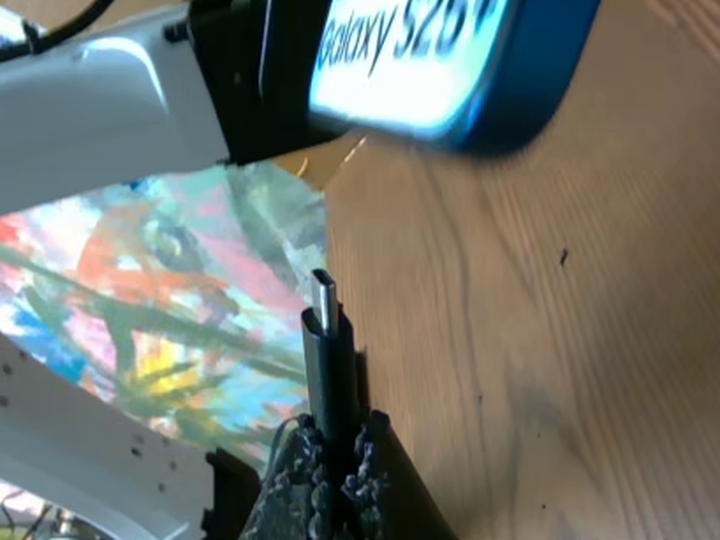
- i need the depth for the surface at (x=76, y=324)
[cm]
- 115.8 centimetres
- With the surface at (x=205, y=510) as zero, what's the depth of the surface at (x=470, y=176)? [cm]
- 21.4 centimetres
- is the surface at (x=282, y=373) nearer to camera compared to the surface at (x=499, y=343)
- no
- Estimate how far from the lens the surface at (x=578, y=178) is. [cm]
- 44.8 centimetres
- What's the length of the vector from the surface at (x=76, y=324) to the surface at (x=499, y=343)? [cm]
- 99.8 centimetres
- what depth is the surface at (x=611, y=13) at
[cm]
- 49.4 centimetres
